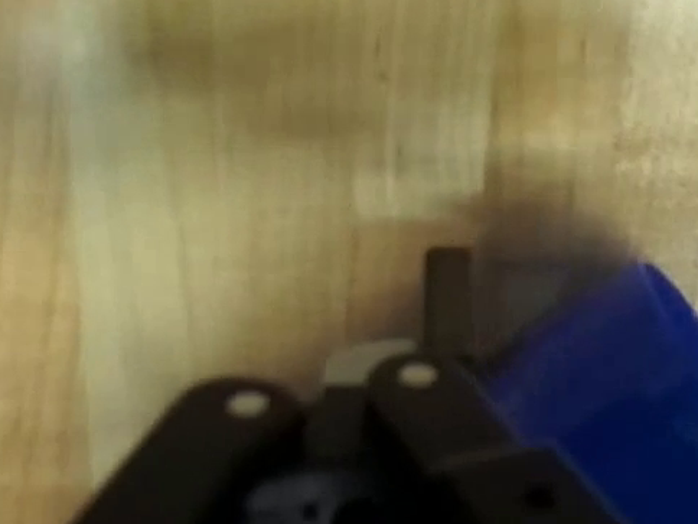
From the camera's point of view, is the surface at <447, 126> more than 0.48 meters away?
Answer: no
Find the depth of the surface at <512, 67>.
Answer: 0.202 meters
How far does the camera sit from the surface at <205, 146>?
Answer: 0.206 meters
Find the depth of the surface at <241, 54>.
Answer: 0.198 meters
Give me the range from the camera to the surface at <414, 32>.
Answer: 0.198 meters
